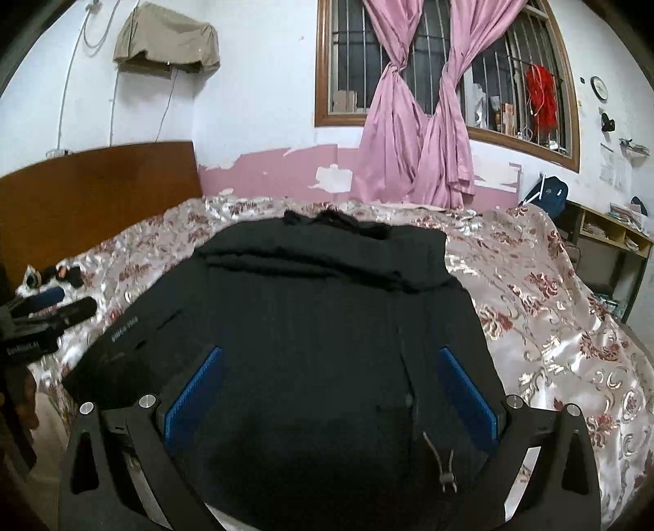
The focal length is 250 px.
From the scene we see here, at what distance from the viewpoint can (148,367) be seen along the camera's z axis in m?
0.223

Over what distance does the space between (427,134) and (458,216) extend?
1.558 ft

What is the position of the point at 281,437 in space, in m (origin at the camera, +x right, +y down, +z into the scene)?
(-0.038, 0.131, 0.173)

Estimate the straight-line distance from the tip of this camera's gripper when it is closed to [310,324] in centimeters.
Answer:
17.7

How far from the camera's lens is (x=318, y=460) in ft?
0.509

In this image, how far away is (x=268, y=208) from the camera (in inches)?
45.94

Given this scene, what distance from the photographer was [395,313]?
320 millimetres

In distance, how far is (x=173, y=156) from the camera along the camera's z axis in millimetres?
1214

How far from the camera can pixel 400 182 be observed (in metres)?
1.252

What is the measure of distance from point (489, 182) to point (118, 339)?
163.6 cm

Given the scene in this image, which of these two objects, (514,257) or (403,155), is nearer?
(514,257)

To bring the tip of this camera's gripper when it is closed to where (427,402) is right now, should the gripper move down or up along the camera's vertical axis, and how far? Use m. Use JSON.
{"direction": "down", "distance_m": 0.077}

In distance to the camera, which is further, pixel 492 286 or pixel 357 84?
pixel 357 84

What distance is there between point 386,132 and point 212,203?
1062mm

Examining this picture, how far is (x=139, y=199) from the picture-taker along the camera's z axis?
3.336 feet

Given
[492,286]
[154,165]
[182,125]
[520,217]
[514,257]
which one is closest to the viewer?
[492,286]

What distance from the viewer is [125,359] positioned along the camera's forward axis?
225 mm

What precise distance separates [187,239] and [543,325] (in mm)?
1212

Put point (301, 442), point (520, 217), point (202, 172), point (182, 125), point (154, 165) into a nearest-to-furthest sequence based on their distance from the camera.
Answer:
point (301, 442), point (520, 217), point (154, 165), point (182, 125), point (202, 172)

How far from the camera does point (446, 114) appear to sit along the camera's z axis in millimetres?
1042

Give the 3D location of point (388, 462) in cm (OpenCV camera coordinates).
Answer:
(4.5, 14.2, 15.0)

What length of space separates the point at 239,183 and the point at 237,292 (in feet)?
4.541

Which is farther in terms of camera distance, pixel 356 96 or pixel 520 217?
pixel 356 96

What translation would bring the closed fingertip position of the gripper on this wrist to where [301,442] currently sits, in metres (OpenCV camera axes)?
(-0.024, 0.097, 0.041)

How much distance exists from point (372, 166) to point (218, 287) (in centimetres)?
115.9

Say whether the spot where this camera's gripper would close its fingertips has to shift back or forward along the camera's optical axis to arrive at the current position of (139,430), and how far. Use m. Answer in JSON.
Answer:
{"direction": "back", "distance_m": 0.080}

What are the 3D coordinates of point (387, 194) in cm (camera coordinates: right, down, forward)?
(31.8, -44.9, 130.0)
